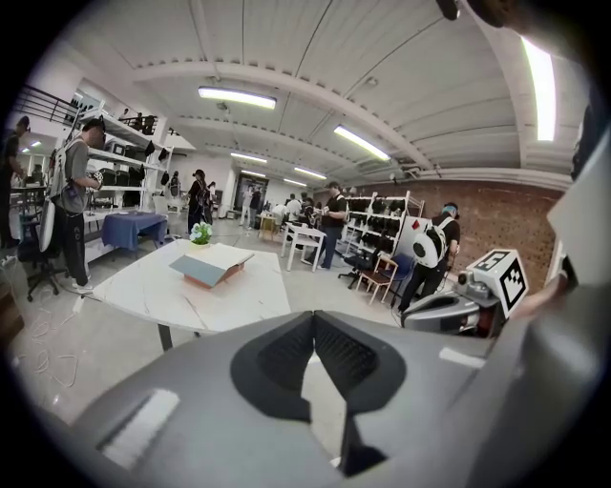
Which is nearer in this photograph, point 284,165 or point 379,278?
point 379,278

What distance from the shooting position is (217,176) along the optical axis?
4580mm

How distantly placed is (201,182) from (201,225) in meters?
3.056

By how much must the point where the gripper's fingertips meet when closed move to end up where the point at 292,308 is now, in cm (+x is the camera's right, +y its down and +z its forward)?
(-19.3, 71.0, 147.0)

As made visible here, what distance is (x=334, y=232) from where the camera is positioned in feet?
9.570

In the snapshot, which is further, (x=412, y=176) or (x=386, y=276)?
(x=412, y=176)

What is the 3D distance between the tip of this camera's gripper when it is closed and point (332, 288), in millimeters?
2308

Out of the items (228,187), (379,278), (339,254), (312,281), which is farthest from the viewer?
(228,187)

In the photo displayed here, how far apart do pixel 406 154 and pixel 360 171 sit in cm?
154.2

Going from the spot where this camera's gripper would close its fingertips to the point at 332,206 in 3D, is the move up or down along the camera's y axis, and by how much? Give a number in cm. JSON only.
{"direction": "up", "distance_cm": 75.0}

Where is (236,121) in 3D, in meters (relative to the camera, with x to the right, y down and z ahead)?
(-1.734, -2.923, 2.623)

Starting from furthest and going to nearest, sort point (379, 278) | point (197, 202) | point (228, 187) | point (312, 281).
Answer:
point (228, 187)
point (197, 202)
point (312, 281)
point (379, 278)

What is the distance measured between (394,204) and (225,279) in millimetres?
3248

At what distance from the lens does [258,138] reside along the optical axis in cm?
349.3

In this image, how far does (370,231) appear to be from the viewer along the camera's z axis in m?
3.429

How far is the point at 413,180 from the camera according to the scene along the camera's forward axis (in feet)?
9.615

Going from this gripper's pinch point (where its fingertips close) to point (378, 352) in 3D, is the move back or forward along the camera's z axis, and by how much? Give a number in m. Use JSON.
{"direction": "back", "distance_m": 0.056}

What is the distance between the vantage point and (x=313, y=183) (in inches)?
211.26

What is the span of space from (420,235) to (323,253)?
2.198 m

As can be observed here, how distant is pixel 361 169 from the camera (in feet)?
12.733

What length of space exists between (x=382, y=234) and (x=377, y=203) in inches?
54.43

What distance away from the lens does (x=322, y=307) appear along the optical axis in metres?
1.721

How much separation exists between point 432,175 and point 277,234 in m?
4.656

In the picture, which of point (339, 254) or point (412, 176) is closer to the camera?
point (412, 176)

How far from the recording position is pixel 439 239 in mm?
1312

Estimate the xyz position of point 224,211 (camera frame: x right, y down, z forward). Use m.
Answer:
(-3.295, -1.255, 5.133)

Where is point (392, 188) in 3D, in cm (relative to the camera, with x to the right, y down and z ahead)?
(233.0, -151.8, 351.5)
